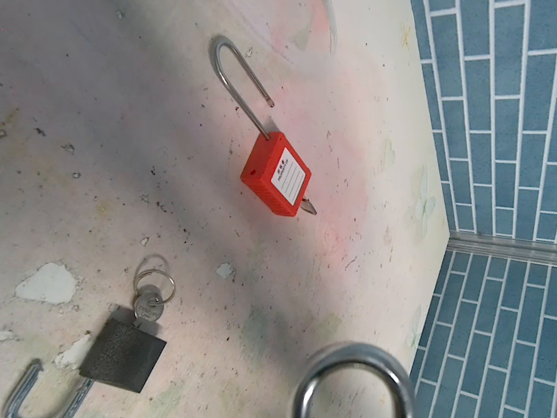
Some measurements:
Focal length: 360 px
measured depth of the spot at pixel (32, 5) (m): 0.18
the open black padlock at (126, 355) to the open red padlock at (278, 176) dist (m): 0.14
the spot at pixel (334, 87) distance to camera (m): 0.35
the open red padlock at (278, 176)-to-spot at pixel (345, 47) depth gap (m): 0.09
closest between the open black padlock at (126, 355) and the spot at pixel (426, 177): open black padlock at (126, 355)
